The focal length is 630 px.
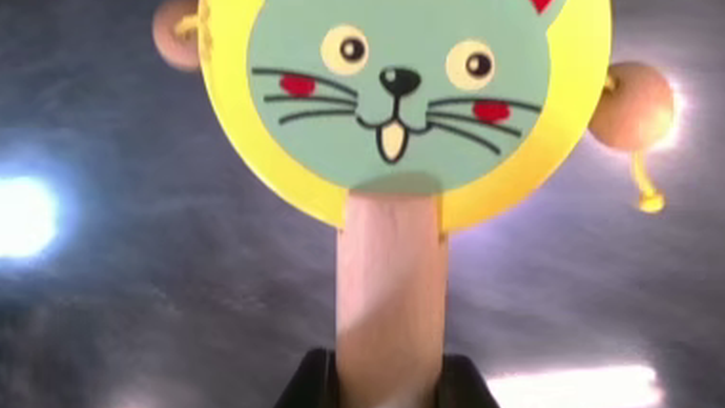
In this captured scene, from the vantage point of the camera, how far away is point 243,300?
164mm

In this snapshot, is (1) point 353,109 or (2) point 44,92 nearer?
(1) point 353,109

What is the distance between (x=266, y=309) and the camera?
0.16 m

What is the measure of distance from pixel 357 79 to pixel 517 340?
4.12 inches

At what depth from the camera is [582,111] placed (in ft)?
0.26

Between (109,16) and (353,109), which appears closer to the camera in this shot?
(353,109)

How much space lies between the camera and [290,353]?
171 millimetres

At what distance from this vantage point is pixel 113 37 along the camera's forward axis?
13.2cm

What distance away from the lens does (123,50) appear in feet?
0.44

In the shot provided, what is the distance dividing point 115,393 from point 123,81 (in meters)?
0.10

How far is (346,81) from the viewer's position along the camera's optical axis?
0.08 metres

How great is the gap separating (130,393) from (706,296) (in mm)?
159

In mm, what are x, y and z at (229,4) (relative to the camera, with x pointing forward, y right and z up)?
(82, -17, 26)

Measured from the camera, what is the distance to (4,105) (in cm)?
14.4

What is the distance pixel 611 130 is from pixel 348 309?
47 millimetres

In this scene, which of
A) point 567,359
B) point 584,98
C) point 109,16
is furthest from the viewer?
point 567,359

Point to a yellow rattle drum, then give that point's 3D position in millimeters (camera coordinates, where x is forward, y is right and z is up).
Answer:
(405,50), at (78, 5, 19)

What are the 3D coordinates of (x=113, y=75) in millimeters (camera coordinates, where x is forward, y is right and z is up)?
(137, -54, 28)
